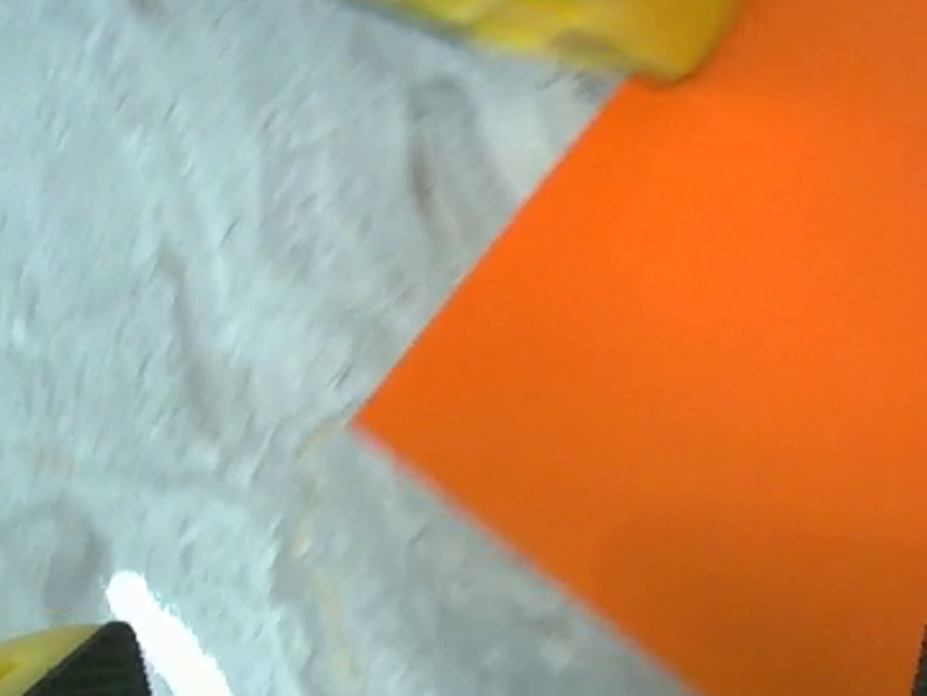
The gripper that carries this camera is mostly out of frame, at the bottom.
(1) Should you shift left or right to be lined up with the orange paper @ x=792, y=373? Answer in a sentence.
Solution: Relative to the gripper, the orange paper is on the right.
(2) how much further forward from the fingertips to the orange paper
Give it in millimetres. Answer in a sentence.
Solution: The fingertips would draw level with the orange paper after a forward move of 73 millimetres.
